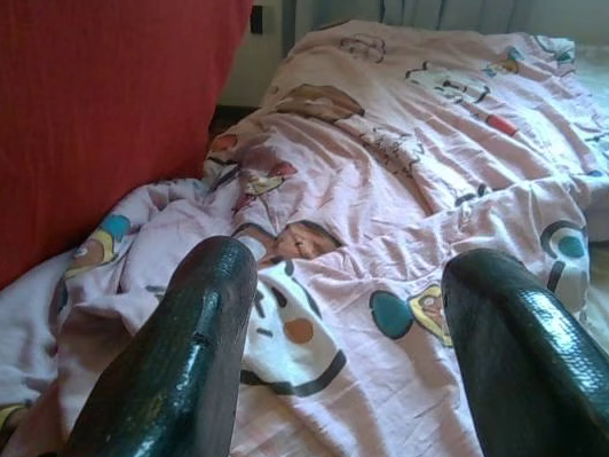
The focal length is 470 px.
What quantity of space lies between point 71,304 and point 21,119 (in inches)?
6.30

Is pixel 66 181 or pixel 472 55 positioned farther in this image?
pixel 472 55

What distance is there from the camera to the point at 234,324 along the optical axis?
82 millimetres

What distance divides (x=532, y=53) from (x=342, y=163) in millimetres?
728

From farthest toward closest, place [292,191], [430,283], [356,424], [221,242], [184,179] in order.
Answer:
[184,179]
[292,191]
[430,283]
[356,424]
[221,242]

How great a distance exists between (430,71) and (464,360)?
1.062 meters

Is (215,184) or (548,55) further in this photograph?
(548,55)

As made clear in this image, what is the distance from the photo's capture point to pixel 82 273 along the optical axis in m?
0.423

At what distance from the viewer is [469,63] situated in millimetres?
1107

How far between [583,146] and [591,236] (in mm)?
291

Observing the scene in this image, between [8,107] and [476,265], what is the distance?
0.308m

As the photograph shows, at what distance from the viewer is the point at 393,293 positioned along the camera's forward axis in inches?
18.05

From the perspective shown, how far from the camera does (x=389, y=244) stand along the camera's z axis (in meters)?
0.532

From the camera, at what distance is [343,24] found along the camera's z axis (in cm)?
120.9

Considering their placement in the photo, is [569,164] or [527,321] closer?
[527,321]

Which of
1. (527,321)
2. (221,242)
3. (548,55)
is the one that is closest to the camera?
(527,321)

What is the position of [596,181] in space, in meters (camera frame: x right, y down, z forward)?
(0.359, -0.058, 0.553)

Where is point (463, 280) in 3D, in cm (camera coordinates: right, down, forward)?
(3.2, 1.1, 9.3)

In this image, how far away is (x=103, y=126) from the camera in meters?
0.414

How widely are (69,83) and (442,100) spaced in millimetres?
762

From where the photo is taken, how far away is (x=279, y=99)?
97.8 cm

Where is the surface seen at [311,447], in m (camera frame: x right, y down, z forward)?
(0.005, 0.161, 0.331)

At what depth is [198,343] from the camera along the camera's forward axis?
0.064 metres
